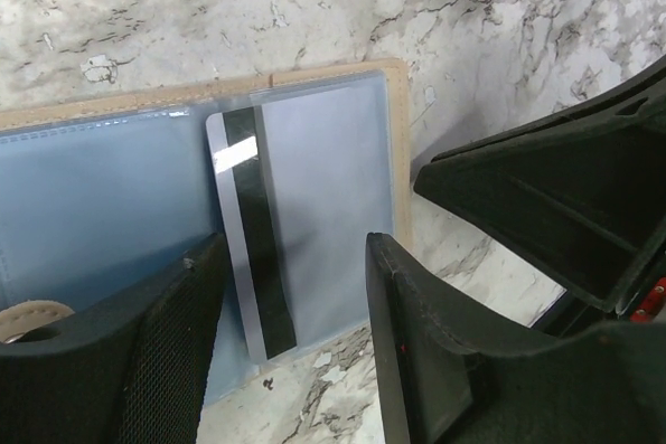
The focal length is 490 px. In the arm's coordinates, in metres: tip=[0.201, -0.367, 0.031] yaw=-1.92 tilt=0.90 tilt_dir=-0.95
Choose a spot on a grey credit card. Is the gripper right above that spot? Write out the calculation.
Grey credit card: at (265, 244)
Where the gripper would land: (270, 232)
Offset right in the picture ~ -0.002 m
Offset up in the picture ~ -0.004 m
Picture right, in the arm's axes = (cos(yaw), sin(yaw)) = (cos(-1.92), sin(-1.92)) = (-0.342, -0.940)
Picture up, in the arm's axes = (-sin(yaw), cos(yaw)) = (0.940, -0.342)
Move = offset right * picture right + offset up * picture up = -0.002 * (-0.342, -0.940) + (-0.004) * (0.940, -0.342) = (-0.003, 0.003) m
Target = tip + move = (0.201, -0.367) + (-0.003, 0.003) = (0.198, -0.364) m
Length of the move = sqrt((-0.003)**2 + 0.003**2) = 0.004 m
Lined up (within 0.02 m)? 0.004 < 0.02, so yes
